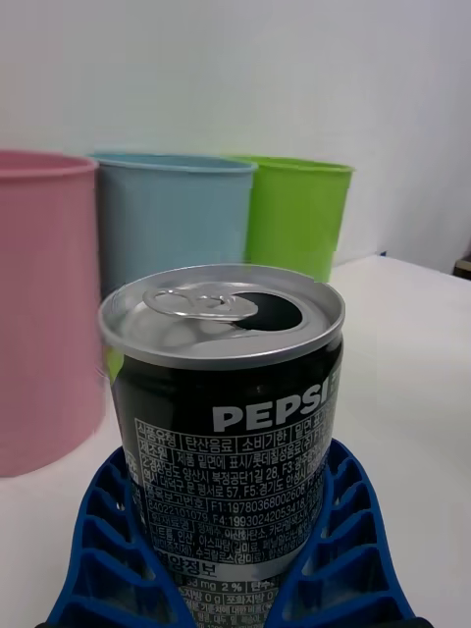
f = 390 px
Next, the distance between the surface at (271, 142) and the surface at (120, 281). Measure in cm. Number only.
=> 34.6
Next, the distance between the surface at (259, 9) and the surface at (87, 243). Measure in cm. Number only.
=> 39.9
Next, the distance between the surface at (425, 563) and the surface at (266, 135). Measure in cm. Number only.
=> 52.8
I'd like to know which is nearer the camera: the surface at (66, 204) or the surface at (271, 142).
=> surface at (66, 204)
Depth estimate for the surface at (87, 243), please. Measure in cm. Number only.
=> 28.1
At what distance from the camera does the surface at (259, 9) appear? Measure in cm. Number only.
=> 46.9
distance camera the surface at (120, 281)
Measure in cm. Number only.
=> 35.7
